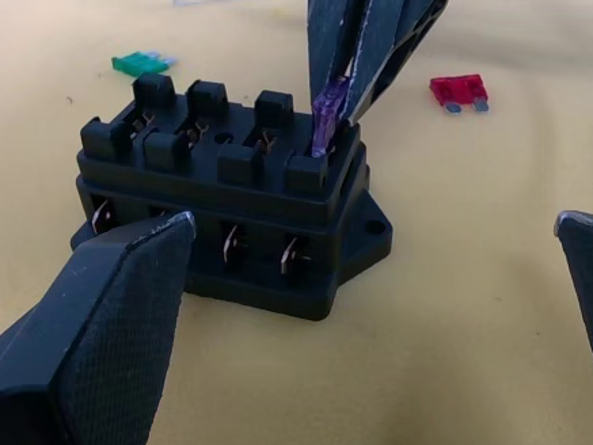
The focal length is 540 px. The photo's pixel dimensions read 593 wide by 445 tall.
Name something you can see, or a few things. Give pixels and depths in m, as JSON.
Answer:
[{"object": "fuse box", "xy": [224, 197], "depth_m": 0.128}]

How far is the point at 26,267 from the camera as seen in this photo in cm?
15.2

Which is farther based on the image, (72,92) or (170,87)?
(72,92)

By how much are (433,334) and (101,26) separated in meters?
0.220

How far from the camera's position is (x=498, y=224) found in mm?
151

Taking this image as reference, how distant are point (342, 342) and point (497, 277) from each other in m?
0.045

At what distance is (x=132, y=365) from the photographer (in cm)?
7.5

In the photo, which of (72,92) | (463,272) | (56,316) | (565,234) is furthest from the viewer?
(72,92)

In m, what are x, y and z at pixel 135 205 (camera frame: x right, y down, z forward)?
(-0.041, -0.005, 0.138)

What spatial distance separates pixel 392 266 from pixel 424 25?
0.206 feet

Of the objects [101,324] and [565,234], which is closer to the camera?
[101,324]

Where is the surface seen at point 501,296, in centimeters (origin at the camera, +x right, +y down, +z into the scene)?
(5.2, 1.9, 13.3)

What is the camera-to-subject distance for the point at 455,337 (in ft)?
0.413

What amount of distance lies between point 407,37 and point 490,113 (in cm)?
9.1

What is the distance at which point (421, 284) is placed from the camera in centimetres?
13.8

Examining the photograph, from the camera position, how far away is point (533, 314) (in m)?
0.128

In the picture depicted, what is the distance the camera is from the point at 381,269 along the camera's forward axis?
0.469 feet

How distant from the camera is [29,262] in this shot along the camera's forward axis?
154 millimetres
